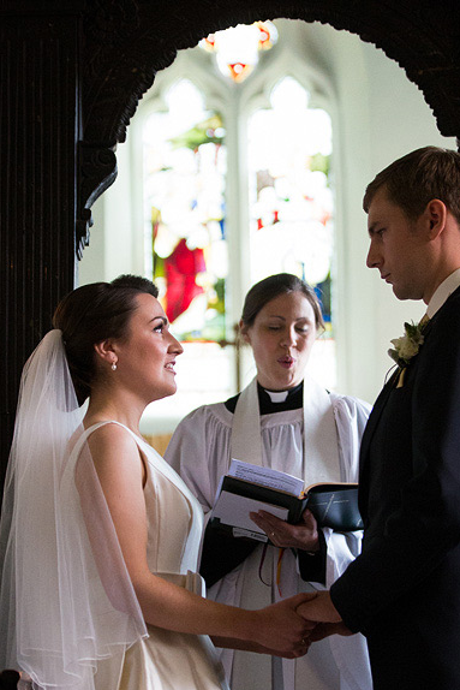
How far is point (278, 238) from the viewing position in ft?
40.5

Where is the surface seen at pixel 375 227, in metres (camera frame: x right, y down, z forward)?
(0.39, -0.31, 3.14)

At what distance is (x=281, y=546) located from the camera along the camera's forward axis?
3705mm

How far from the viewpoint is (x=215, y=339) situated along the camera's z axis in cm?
1194

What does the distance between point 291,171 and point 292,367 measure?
841 cm

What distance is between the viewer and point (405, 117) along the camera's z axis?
39.1 feet

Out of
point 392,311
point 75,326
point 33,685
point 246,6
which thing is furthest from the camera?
point 392,311

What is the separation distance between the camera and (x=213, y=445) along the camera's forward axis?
14.4 ft

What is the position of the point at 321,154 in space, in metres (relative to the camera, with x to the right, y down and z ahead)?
(0.97, -2.02, 12.56)

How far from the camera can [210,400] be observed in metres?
11.4

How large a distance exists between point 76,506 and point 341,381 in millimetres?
8958

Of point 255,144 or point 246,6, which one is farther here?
point 255,144

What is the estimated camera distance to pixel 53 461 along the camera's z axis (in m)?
3.12

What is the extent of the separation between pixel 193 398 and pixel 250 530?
7917 mm

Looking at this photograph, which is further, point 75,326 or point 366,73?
point 366,73

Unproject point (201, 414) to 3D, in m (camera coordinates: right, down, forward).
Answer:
(-0.11, 0.26, 4.45)

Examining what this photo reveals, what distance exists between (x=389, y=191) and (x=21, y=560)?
136 cm

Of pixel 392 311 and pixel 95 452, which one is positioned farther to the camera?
pixel 392 311

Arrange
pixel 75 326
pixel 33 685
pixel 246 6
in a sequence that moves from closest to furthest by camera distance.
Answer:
pixel 33 685 → pixel 75 326 → pixel 246 6

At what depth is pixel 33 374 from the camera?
10.8ft

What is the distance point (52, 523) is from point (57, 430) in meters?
0.27

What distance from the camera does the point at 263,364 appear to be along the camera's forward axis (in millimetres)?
4390

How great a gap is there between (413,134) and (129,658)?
9521 mm
